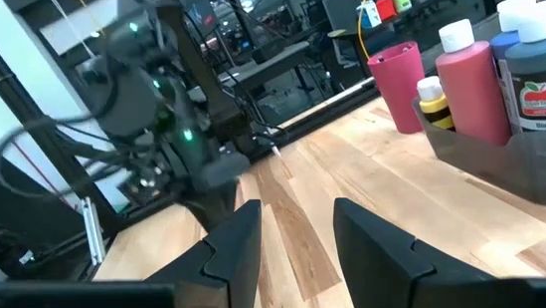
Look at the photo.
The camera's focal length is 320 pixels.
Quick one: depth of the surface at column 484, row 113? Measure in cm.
32.3 cm
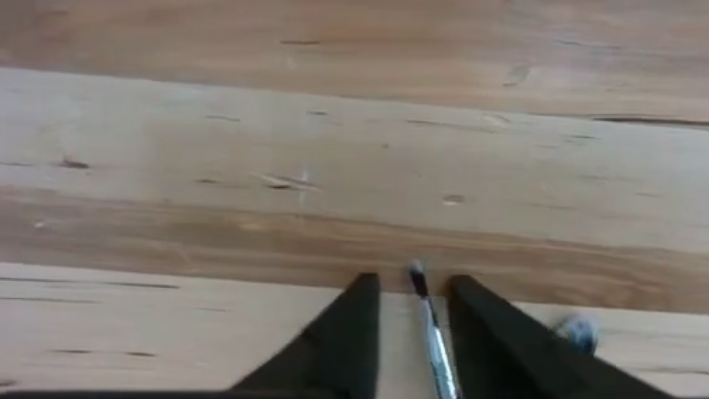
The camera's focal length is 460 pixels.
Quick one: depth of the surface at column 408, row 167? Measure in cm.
7.9 cm
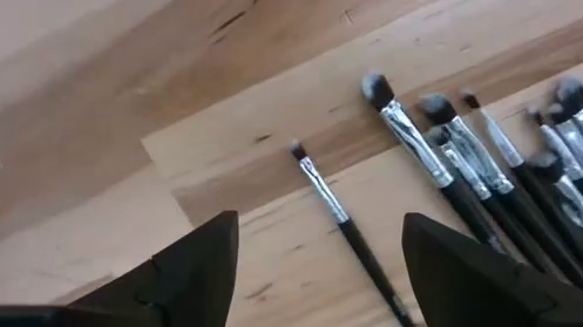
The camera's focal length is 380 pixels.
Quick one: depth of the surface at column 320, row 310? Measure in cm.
17.4 cm
